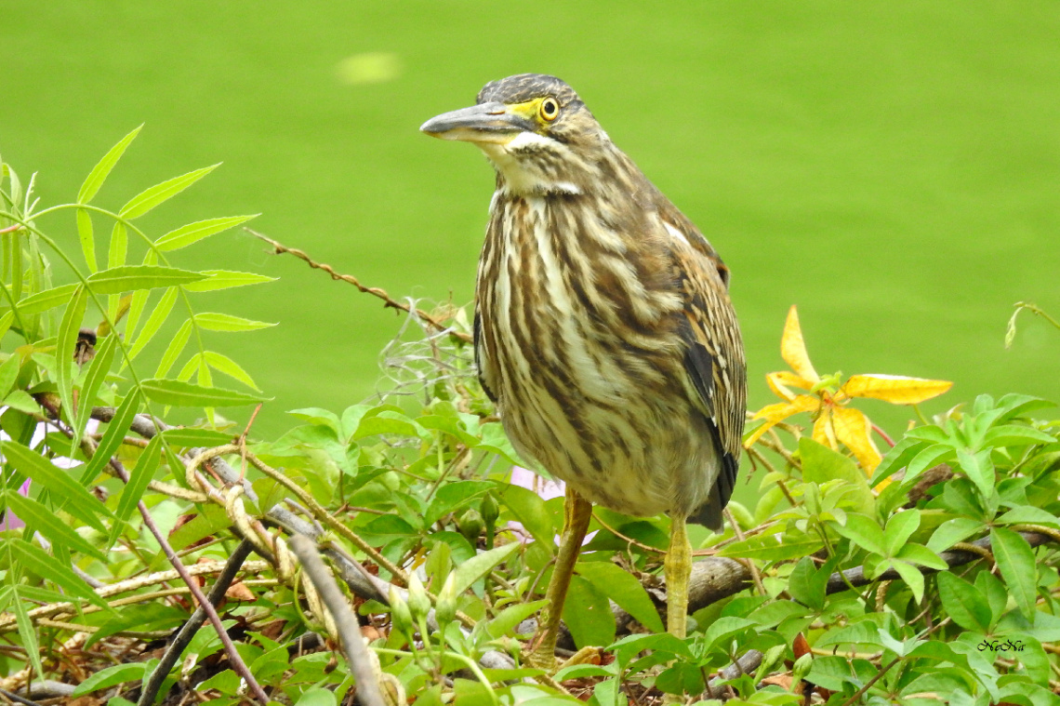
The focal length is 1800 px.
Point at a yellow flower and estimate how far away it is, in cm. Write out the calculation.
Position in the image: (835, 397)
Opposite edges: (765, 380), (941, 393)
Apparent size = √((941 - 765)² + (393 - 380)²) = 176 px
Physical size ≈ 8.7 cm
Distance from the camera = focal length · physical size / apparent size = 1800 · 8.7 / 176 = 89.0 cm
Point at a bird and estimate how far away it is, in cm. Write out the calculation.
Position in the image: (598, 327)
Opposite edges: (526, 73), (682, 637)
Apparent size = √((682 - 526)² + (637 - 73)²) = 585 px
Physical size ≈ 27.6 cm
Distance from the camera = focal length · physical size / apparent size = 1800 · 27.6 / 585 = 84.9 cm
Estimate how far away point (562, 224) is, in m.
0.844
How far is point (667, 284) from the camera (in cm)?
84.3
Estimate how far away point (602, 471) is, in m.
0.859
